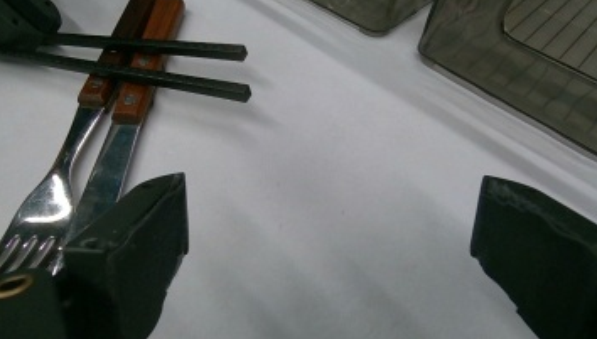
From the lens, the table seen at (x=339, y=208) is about 0.146 metres away.
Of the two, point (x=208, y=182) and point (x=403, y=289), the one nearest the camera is point (x=403, y=289).
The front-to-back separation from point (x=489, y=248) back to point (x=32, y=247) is 0.042 metres.
